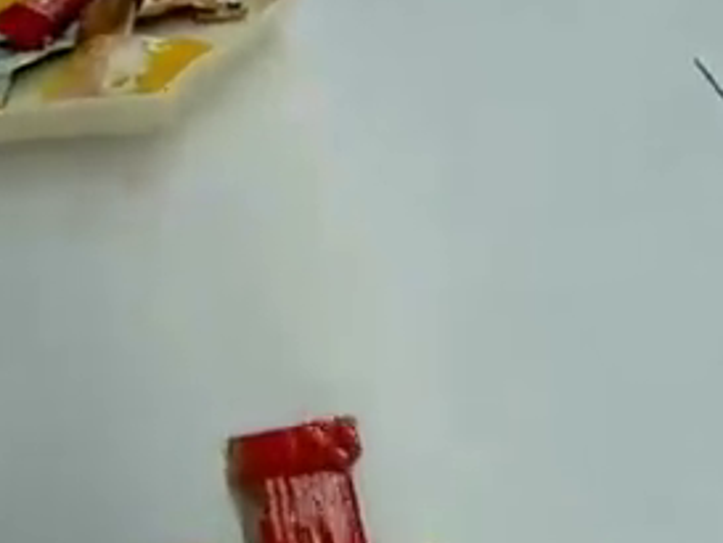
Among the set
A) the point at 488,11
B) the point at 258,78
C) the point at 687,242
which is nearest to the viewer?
the point at 687,242

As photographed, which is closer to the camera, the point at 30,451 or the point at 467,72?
the point at 30,451

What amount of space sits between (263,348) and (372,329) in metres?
0.035

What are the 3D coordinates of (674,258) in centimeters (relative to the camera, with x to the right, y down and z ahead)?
(13.5, -0.8, 21.5)

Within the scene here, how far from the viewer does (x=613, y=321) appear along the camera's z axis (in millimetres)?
192

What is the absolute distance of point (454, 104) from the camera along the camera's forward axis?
0.827 ft

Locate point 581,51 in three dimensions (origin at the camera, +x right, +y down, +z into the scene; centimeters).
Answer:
(13.4, -13.5, 30.4)

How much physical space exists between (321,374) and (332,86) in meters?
0.143

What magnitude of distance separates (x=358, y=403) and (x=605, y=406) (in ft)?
0.274

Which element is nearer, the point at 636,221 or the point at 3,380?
the point at 3,380

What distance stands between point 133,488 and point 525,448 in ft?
0.384

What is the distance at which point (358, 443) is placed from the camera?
150 mm

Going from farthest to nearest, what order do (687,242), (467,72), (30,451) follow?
(467,72) > (687,242) > (30,451)

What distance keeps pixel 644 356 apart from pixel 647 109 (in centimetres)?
16.5

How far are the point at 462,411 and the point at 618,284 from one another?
8.7cm

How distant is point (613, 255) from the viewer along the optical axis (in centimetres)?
21.1

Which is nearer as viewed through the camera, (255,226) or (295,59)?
(255,226)

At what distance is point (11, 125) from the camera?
189 mm

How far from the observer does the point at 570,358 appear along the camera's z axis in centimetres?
18.1

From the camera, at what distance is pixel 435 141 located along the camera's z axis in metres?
0.235

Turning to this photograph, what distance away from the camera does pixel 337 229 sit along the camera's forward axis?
0.201 metres

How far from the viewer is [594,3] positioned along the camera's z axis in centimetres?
35.2

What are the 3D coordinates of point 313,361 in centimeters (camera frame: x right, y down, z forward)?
(-1.5, 2.8, 17.0)
